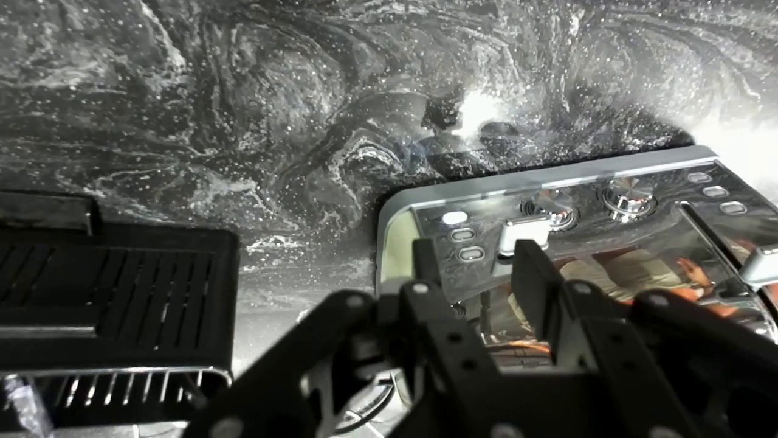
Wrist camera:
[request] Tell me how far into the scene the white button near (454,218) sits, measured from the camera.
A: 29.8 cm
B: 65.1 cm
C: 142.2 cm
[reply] A: 29.8 cm
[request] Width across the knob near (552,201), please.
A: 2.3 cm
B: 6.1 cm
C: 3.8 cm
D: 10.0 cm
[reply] A: 2.3 cm
